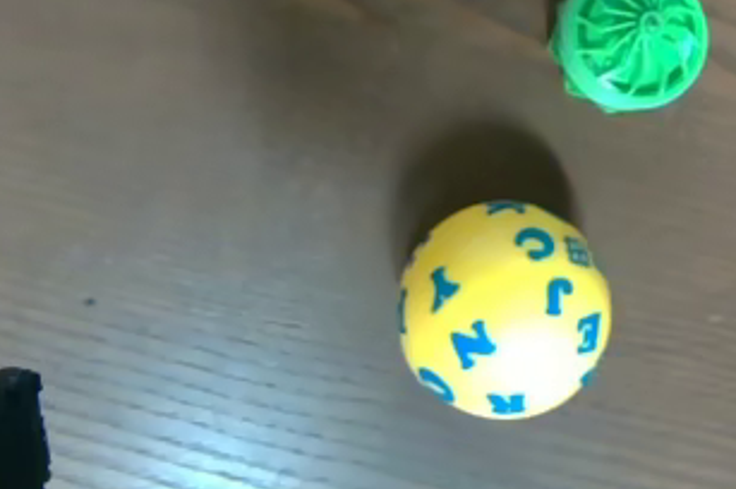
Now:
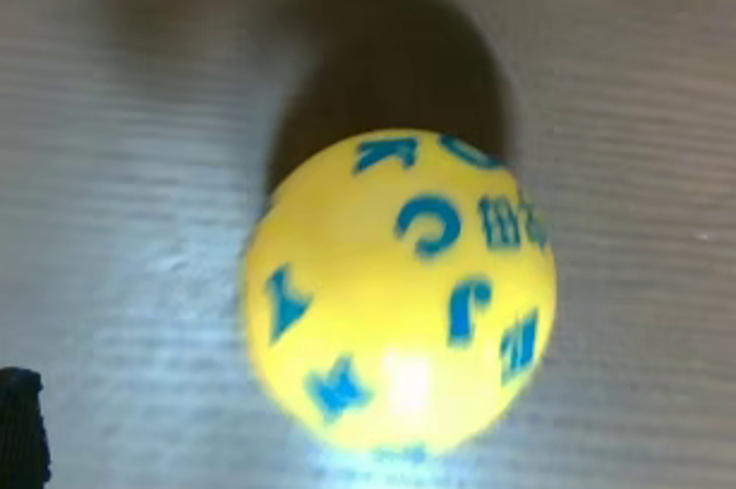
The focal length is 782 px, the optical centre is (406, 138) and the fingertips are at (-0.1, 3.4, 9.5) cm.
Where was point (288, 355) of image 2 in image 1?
[443, 320]
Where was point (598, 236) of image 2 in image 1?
[636, 310]
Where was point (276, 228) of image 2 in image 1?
[432, 250]
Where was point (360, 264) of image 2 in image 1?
[493, 261]
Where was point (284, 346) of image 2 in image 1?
[441, 313]
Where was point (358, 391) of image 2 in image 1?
[487, 343]
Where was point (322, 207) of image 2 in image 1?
[467, 232]
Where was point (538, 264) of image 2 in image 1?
[599, 283]
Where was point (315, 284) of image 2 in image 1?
[464, 273]
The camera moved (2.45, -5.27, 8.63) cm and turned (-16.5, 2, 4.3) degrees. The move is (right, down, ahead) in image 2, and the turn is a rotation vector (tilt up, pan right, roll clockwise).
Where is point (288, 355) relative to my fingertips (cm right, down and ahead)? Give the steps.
Same point in image 1: (443, 320)
Lens distortion: small
Without the rotation = (443, 320) rotated by (16.5, -2, -4.3) degrees = (420, 89)
Parallax in y = 89 − 355 = -266 px
Pixels from centre = 89 − 138 = -49 px
Depth = (focal length × move down − pixels from centre × move ahead) ÷ parallax = (782 × (-5.27) − (-49) × 8.63) ÷ (-266) = (-4121.14 − (-422.87)) ÷ (-266) = -3698.27 ÷ (-266) = 13.9 cm
Right of the camera = (x − centre x) × depth ÷ focal length = (288 − 406) × 13.9 ÷ 782 = -2.1 cm
Down from the camera = (y − centre y) × depth ÷ focal length = (355 − 138) × 13.9 ÷ 782 = 3.9 cm
From the fingertips = (right, down, depth) − fingertips = (-2.1, 3.9, 13.9) − (-0.1, 3.4, 9.5) = (-2.0, 0.5, 4.4) cm
Is that point where the fingertips would close? no
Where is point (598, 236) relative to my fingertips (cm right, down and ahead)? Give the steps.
Same point in image 1: (636, 310)
Lens distortion: small
Without the rotation = (636, 310) rotated by (16.5, -2, -4.3) degrees = (606, 65)
Parallax in y = 65 − 236 = -171 px
Pixels from centre = 65 − 138 = -73 px
Depth = (focal length × move down − pixels from centre × move ahead) ÷ parallax = (782 × (-5.27) − (-73) × 8.63) ÷ (-171) = (-4121.14 − (-629.99)) ÷ (-171) = -3491.15 ÷ (-171) = 20.4 cm
Right of the camera = (x − centre x) × depth ÷ focal length = (598 − 406) × 20.4 ÷ 782 = 5.0 cm
Down from the camera = (y − centre y) × depth ÷ focal length = (236 − 138) × 20.4 ÷ 782 = 2.6 cm
From the fingertips = (right, down, depth) − fingertips = (5.0, 2.6, 20.4) − (-0.1, 3.4, 9.5) = (5.1, -0.8, 10.9) cm
Is that point where the fingertips would close? no
